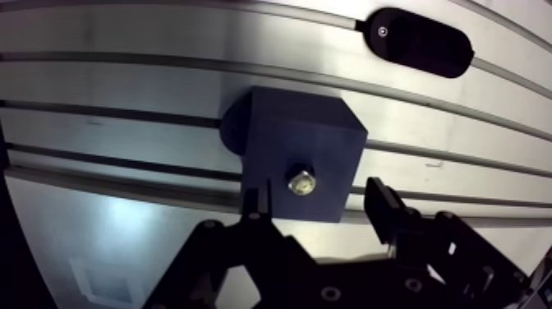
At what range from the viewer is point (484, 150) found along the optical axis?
0.915ft

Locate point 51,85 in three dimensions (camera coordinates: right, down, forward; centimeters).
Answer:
(-19.6, -6.6, 23.7)

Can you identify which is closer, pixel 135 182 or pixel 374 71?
pixel 374 71

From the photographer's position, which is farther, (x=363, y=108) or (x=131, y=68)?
(x=363, y=108)

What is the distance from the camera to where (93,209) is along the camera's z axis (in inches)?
11.28

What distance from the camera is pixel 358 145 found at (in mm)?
196

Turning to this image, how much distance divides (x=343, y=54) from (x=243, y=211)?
158mm

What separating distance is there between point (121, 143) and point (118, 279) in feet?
0.599

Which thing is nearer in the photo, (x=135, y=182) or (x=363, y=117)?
(x=363, y=117)

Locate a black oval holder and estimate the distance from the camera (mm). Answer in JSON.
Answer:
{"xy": [419, 42], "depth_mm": 218}

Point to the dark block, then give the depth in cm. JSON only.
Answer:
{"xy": [305, 131], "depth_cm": 19.1}

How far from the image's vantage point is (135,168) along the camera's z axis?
281mm

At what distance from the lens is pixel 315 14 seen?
22.7 cm

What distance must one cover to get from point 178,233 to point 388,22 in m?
0.271

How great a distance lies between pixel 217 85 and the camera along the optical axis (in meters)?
0.246

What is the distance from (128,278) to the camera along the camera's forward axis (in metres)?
0.336

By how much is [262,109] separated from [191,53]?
0.276ft

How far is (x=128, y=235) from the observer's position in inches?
11.93

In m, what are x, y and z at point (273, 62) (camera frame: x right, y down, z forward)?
(0.008, -0.074, 0.238)
